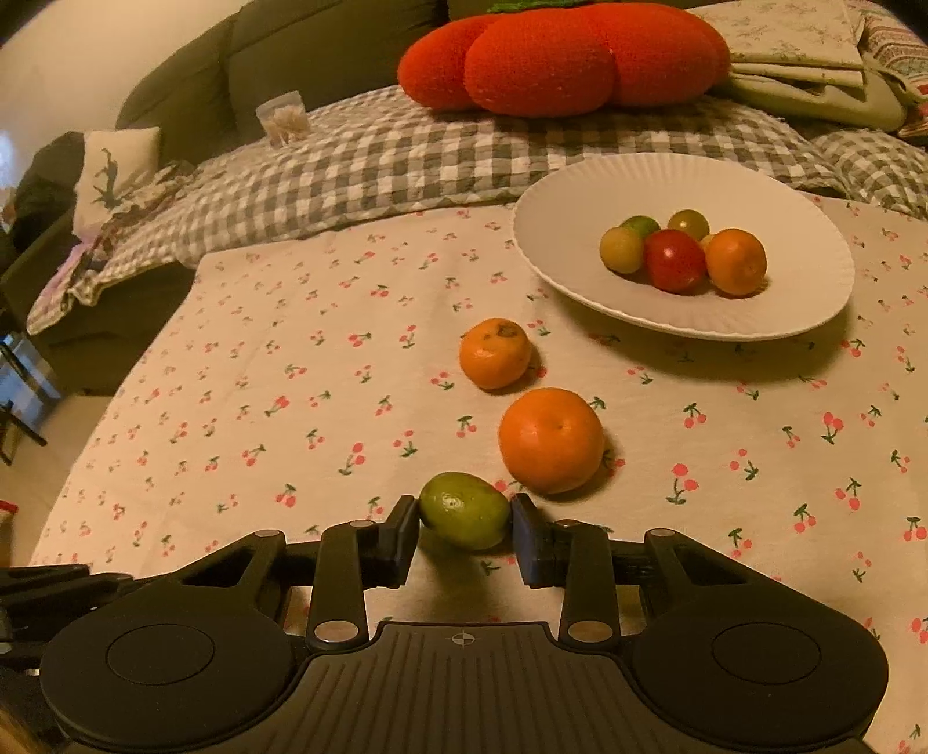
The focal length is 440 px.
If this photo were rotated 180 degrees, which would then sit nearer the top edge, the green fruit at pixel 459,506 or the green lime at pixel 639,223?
the green fruit

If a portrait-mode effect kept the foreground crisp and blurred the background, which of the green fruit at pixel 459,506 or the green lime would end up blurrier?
the green lime

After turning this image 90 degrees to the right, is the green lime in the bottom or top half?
bottom

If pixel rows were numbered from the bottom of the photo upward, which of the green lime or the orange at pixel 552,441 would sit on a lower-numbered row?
the orange

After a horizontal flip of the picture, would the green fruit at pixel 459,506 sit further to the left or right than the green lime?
right

